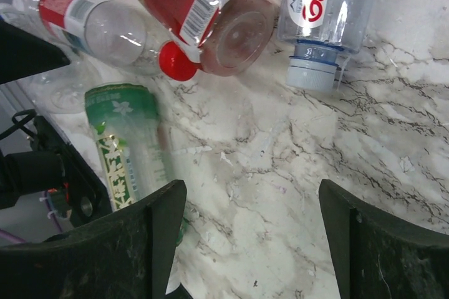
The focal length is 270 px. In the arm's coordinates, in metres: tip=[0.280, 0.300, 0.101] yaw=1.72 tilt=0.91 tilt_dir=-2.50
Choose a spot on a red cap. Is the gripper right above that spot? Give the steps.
Red cap: at (176, 65)
Where the gripper would land: (308, 163)
Error right in the picture ≈ -0.098 m
Error up in the picture ≈ 0.081 m
Picture right, in the arm's axes = (cos(yaw), sin(yaw)) = (cos(1.72), sin(1.72)) = (-0.149, 0.989)
Picture up, in the arm's axes = (-sin(yaw), cos(yaw)) = (-0.989, -0.149)
Move = error right · picture right + error up · picture up = -0.098 · (-0.149, 0.989) + 0.081 · (-0.989, -0.149) = (-0.066, -0.109) m
Goal = tip + move = (0.280, 0.300) + (-0.066, -0.109) = (0.214, 0.191) m
Length of the move = √((-0.066)² + (-0.109)²) = 0.127 m
Lined up (within 0.02 m)? 0.127 ≥ 0.02, so no
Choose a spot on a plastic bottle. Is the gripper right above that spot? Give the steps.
Plastic bottle: at (320, 24)
Where the gripper would land: (308, 163)
Error right in the picture ≈ 0.028 m
Error up in the picture ≈ 0.088 m
Picture right, in the arm's axes = (cos(yaw), sin(yaw)) = (cos(1.72), sin(1.72)) = (-0.149, 0.989)
Picture up, in the arm's axes = (-sin(yaw), cos(yaw)) = (-0.989, -0.149)
Move = error right · picture right + error up · picture up = 0.028 · (-0.149, 0.989) + 0.088 · (-0.989, -0.149) = (-0.091, 0.015) m
Goal = tip + move = (0.280, 0.300) + (-0.091, 0.015) = (0.189, 0.315) m
Length of the move = √((-0.091)² + 0.015²) = 0.092 m
Lined up (within 0.02 m)? 0.092 ≥ 0.02, so no
